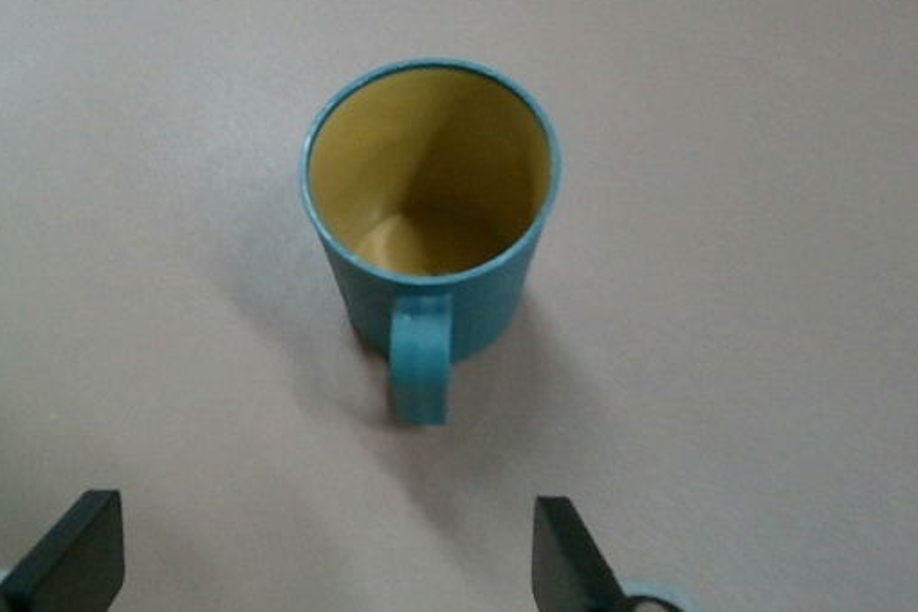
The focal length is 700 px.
The photo places the cup at <430, 163> at a depth of 11.1 inches.
The cup at <430, 163> is positioned to the gripper's right.
